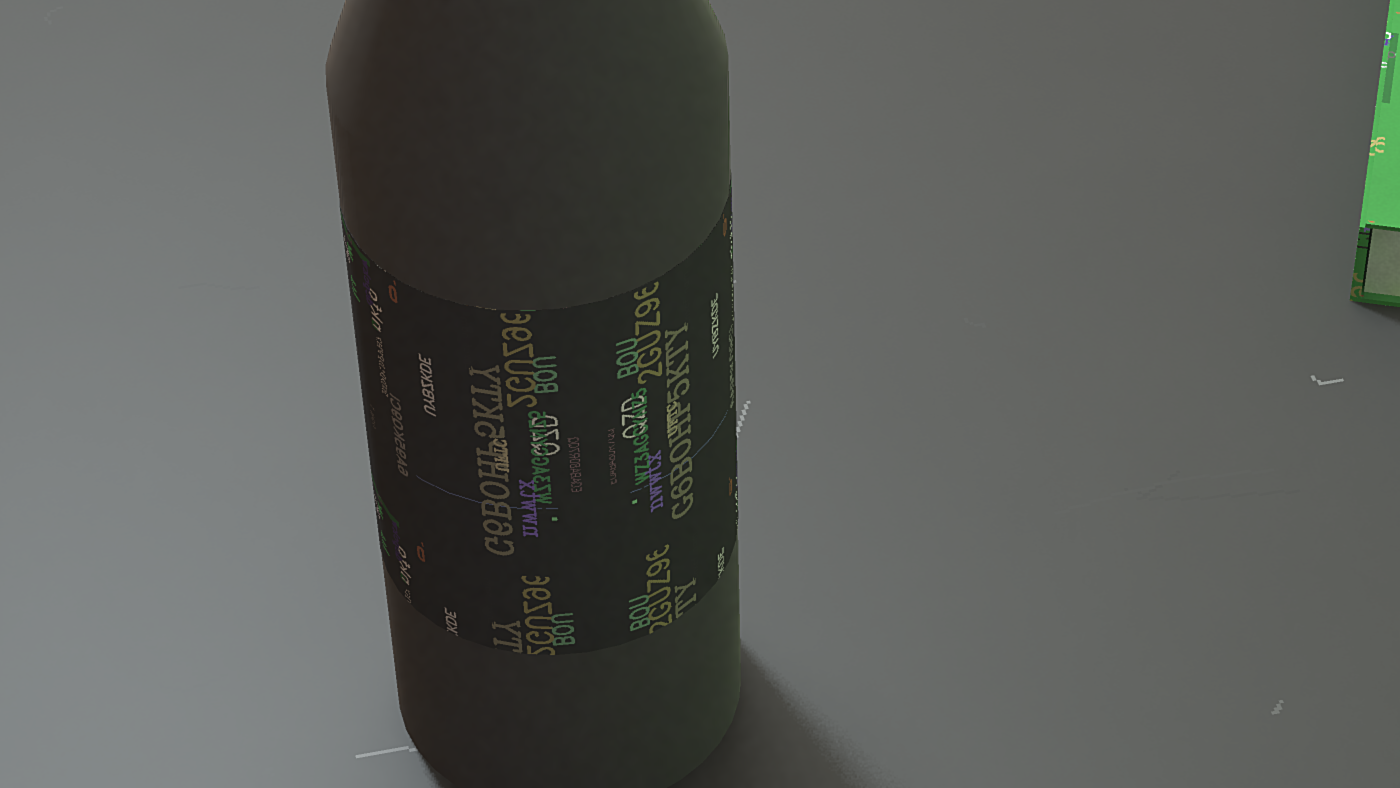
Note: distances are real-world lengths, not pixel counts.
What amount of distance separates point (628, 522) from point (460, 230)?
0.217 ft

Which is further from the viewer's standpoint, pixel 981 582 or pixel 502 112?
pixel 981 582

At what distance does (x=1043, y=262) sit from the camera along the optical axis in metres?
0.711

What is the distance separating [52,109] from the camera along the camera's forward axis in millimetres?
752

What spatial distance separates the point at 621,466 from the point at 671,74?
69mm

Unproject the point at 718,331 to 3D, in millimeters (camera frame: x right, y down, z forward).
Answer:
(3, -10, 560)

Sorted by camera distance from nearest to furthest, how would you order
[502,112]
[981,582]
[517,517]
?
1. [502,112]
2. [517,517]
3. [981,582]

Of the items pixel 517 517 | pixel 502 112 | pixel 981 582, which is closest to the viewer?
pixel 502 112

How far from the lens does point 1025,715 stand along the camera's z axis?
626 millimetres

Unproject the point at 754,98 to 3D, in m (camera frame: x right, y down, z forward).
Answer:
(0.011, -0.061, 0.750)

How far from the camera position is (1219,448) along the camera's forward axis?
672mm

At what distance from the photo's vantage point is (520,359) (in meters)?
0.539

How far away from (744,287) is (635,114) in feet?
0.629

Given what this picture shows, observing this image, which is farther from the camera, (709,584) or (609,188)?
(709,584)

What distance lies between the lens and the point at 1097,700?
2.059ft

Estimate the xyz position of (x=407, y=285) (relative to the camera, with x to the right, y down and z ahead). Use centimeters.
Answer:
(-4.3, -1.6, 53.7)

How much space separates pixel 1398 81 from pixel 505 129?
26.5cm

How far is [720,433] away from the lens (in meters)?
0.575

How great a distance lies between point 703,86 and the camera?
0.527 metres

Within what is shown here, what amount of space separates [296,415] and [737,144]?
0.115m

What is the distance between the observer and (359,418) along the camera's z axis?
683 mm

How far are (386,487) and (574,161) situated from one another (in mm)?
85

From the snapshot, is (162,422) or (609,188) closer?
(609,188)
